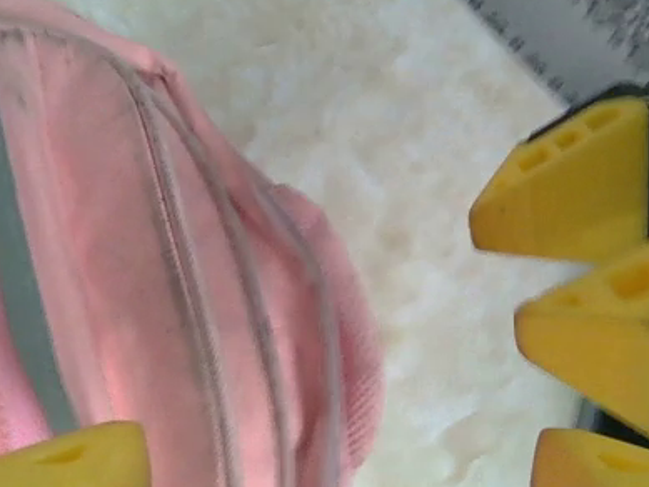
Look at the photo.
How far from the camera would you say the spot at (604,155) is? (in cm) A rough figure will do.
19cm
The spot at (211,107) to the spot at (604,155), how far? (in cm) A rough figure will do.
25cm
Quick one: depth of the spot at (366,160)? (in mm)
433mm
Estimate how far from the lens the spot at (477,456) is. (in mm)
386mm
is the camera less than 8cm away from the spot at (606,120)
No
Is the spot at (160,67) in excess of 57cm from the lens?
No
